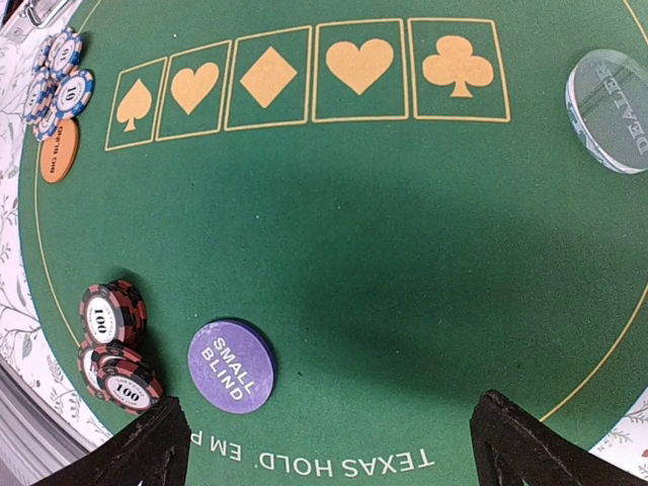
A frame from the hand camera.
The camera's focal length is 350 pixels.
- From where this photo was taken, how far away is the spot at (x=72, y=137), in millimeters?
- roughly 186mm
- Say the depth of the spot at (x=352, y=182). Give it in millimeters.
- roughly 144mm
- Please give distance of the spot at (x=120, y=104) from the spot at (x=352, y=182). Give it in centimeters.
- roughly 15.7cm
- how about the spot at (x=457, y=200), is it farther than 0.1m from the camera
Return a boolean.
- true
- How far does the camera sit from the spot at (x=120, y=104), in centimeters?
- roughly 17.9cm
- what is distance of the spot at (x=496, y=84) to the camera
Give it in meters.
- roughly 0.130m
